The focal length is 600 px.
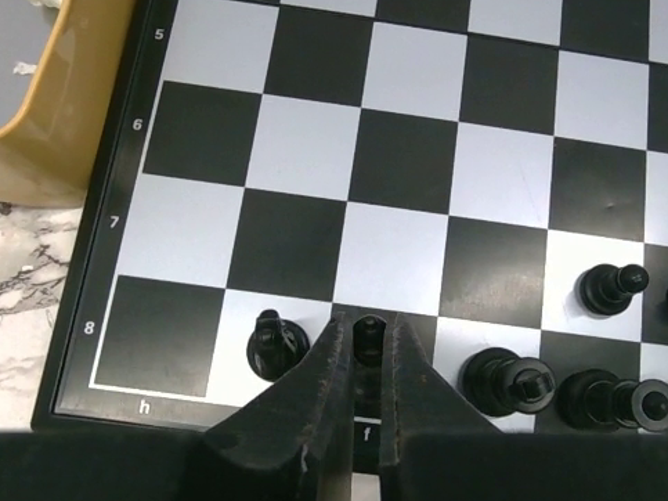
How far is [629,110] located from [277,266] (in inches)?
4.97

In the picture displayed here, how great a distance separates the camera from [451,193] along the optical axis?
18.5 centimetres

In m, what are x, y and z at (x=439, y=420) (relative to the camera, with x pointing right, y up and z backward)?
(0.015, -0.023, -0.081)

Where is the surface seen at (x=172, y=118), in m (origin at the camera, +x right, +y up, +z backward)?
(-0.050, 0.041, -0.193)

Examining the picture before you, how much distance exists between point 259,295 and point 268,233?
0.019m

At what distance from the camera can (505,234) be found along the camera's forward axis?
0.181 metres

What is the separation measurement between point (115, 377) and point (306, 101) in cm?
10.0

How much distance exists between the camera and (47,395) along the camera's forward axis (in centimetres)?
17.6

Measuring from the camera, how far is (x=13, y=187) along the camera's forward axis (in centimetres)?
18.6

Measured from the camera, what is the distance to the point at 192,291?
18.1cm

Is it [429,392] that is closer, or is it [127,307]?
[429,392]

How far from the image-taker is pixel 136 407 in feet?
0.571

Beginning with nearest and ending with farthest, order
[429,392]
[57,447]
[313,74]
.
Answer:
[57,447]
[429,392]
[313,74]

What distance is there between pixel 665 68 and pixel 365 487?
0.170 metres

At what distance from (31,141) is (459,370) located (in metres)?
0.132

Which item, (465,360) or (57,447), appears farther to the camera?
(465,360)

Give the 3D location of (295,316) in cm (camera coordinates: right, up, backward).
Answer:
(-1.1, -1.9, -17.8)

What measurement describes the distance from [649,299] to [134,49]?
7.12 inches

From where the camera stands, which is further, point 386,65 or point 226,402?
point 386,65

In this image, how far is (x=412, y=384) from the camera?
9.7 centimetres

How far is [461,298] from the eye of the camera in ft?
0.582

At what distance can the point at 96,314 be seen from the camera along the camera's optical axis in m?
0.180

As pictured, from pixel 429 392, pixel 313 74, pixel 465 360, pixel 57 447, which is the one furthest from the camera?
pixel 313 74
